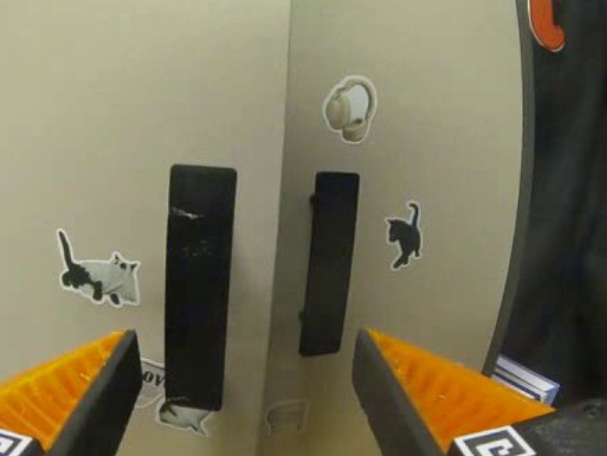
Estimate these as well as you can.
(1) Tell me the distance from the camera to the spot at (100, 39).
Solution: approximately 0.175 m
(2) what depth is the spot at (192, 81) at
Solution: approximately 0.183 m
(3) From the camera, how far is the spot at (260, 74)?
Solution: approximately 0.185 m
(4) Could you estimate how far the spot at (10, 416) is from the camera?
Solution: approximately 0.085 m
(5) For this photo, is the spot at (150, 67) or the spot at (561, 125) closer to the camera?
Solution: the spot at (150, 67)
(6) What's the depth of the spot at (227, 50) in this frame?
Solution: approximately 0.181 m
